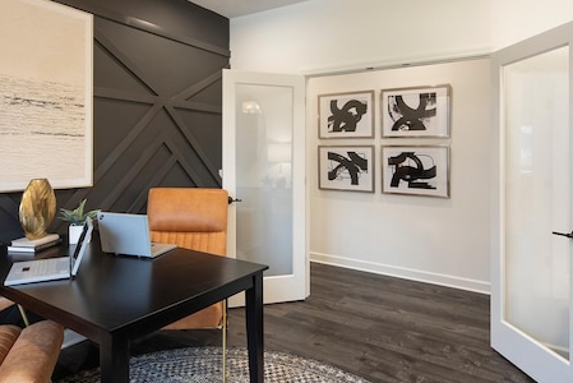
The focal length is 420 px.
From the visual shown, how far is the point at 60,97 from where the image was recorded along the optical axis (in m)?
2.73

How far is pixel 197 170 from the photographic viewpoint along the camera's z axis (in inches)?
153

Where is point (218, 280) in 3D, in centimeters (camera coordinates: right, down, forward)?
(-30, 39, 182)

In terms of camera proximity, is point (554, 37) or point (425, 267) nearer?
point (554, 37)

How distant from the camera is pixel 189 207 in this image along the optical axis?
2816 mm

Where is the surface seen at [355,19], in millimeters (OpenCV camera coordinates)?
(577, -1461, 3675)

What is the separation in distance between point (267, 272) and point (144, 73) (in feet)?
6.73

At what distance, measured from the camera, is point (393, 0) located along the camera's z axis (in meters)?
3.50

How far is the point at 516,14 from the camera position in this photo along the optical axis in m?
3.00

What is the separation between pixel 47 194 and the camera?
2.44 meters

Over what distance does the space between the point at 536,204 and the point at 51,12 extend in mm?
3306

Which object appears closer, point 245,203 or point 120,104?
point 120,104

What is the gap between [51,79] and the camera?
8.77 feet

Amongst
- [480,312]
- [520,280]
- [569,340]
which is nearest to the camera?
[569,340]

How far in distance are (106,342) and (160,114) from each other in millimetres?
2550

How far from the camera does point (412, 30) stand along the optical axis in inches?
135

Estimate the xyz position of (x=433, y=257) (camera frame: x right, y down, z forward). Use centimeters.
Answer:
(153, 70, 450)

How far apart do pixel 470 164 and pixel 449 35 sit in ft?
4.85

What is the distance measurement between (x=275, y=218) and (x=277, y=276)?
1.76 ft

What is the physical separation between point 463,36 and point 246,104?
1.80 metres

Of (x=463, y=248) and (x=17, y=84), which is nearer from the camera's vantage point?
(x=17, y=84)

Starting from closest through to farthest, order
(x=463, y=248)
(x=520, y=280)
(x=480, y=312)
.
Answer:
(x=520, y=280) → (x=480, y=312) → (x=463, y=248)

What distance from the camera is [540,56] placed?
2.60 meters
